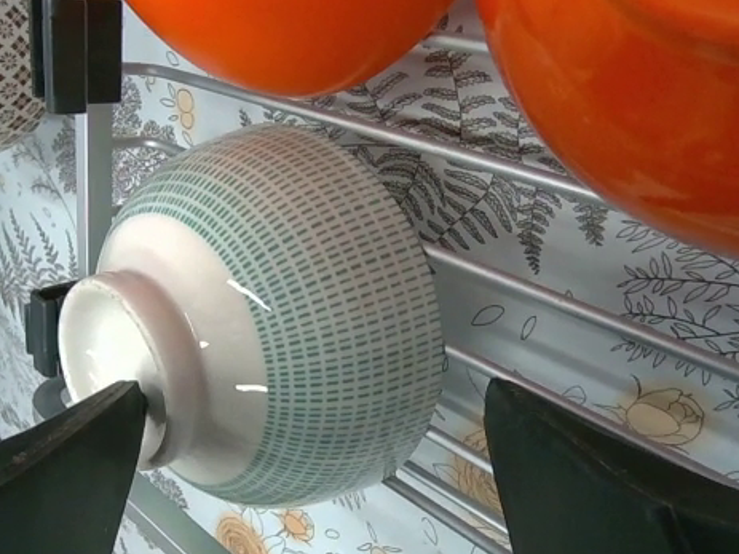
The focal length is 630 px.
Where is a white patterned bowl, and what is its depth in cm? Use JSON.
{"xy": [260, 291], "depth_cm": 13.0}
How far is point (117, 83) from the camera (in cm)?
18.7
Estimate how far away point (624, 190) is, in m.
0.09
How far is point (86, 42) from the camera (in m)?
0.17
